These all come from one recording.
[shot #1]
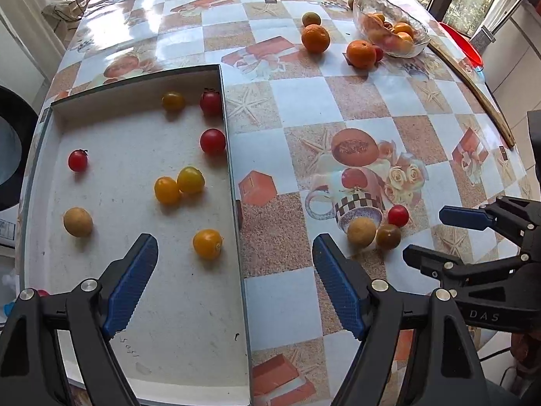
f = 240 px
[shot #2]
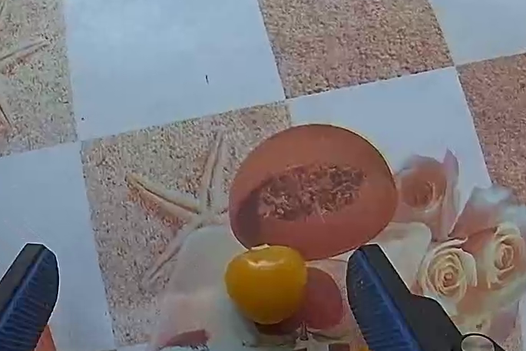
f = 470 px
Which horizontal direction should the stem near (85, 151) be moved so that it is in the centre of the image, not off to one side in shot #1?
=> Right.
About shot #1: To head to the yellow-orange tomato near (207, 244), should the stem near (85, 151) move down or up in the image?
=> Down.
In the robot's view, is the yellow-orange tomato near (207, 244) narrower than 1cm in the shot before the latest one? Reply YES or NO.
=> NO.
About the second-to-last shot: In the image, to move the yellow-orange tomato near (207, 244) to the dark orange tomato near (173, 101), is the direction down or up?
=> Up.
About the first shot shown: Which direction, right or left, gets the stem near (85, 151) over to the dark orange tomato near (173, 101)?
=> Right.
